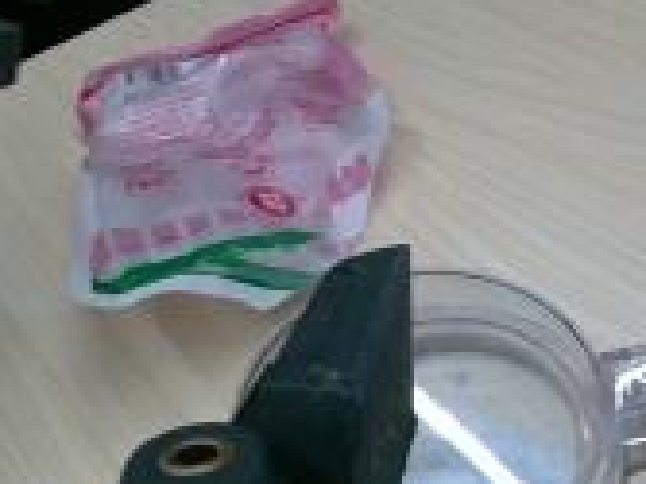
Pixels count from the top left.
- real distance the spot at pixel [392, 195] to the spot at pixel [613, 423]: 0.23m.
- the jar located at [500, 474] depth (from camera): 0.17m.
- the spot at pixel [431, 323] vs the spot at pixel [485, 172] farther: The spot at pixel [485, 172].
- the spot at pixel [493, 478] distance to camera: 0.17m.
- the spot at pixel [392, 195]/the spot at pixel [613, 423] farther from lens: The spot at pixel [392, 195].
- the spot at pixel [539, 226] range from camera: 0.34m.
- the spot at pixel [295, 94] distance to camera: 0.39m.
